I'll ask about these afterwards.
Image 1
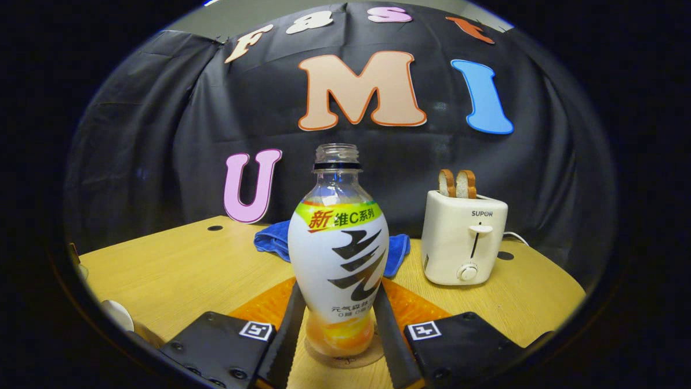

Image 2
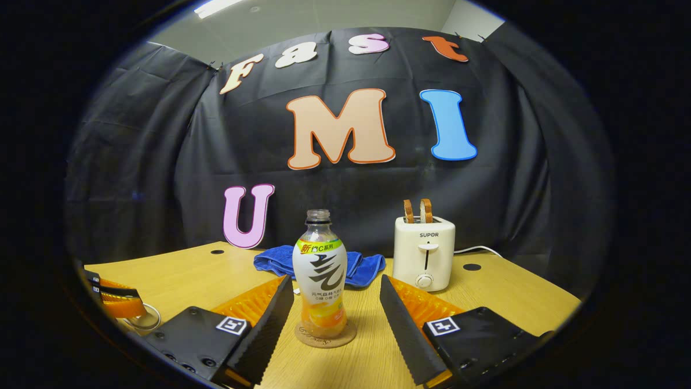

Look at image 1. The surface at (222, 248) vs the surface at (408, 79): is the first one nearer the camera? yes
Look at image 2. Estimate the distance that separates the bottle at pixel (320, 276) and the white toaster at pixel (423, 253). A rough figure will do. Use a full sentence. In the real scene, the bottle at pixel (320, 276) and the white toaster at pixel (423, 253) are separated by 23 cm, point to point.
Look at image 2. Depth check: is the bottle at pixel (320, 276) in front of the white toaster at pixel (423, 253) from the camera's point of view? yes
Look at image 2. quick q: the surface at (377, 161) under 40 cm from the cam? no
